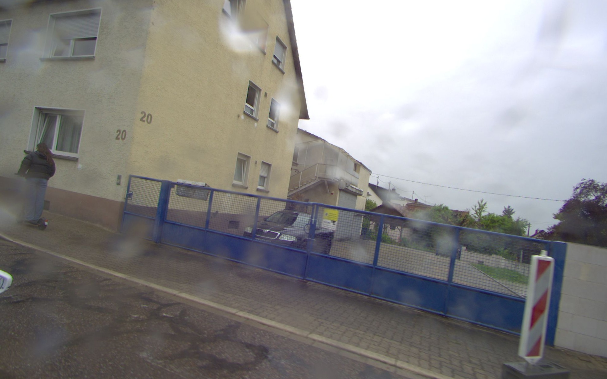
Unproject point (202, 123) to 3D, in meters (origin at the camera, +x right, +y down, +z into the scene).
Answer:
(-3.45, -2.40, 10.48)

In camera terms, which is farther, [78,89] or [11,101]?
[11,101]

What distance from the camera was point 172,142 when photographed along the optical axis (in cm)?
944

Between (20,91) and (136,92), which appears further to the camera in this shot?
(20,91)

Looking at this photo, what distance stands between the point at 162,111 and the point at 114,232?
346cm

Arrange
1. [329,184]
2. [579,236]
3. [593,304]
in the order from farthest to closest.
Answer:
[579,236] > [329,184] > [593,304]

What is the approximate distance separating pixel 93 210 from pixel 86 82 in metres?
3.62

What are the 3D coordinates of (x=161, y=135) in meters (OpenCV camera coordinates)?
(-4.17, -1.73, 9.05)

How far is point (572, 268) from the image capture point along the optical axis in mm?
4654

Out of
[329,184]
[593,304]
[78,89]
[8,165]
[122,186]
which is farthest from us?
[329,184]

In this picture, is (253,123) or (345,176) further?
(345,176)

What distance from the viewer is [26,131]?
32.5ft

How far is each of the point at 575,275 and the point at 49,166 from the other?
33.4 feet

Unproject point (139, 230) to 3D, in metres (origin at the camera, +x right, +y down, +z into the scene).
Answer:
(-4.23, 0.80, 7.99)

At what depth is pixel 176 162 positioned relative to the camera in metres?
9.71

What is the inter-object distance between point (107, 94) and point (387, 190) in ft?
201

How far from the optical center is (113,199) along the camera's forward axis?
826 centimetres

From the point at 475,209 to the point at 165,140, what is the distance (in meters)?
43.0

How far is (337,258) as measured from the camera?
11829 mm

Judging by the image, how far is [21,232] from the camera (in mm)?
6514

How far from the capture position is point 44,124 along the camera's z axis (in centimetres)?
1034

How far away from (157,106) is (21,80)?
17.8 feet

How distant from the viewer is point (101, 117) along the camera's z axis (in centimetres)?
864
